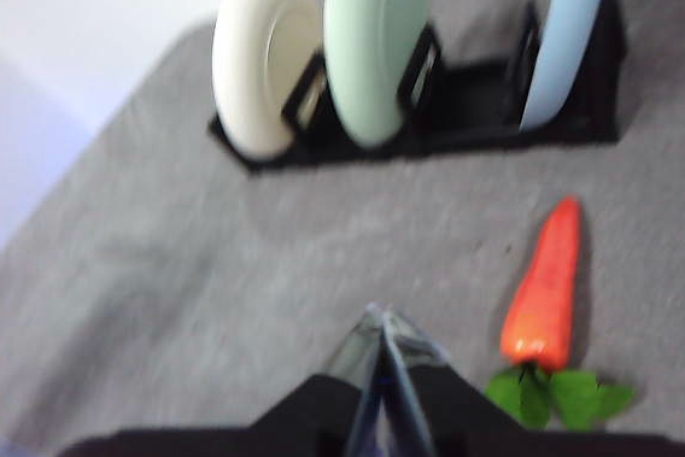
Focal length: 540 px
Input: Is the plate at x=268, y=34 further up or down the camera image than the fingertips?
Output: Up.
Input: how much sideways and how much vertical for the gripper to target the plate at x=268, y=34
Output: 9.9 centimetres left / 5.1 centimetres up.
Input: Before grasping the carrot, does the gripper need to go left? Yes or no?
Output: No.
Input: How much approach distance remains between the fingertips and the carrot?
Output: 16.6 centimetres.
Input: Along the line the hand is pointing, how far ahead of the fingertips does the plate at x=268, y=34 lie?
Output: 38.7 centimetres.
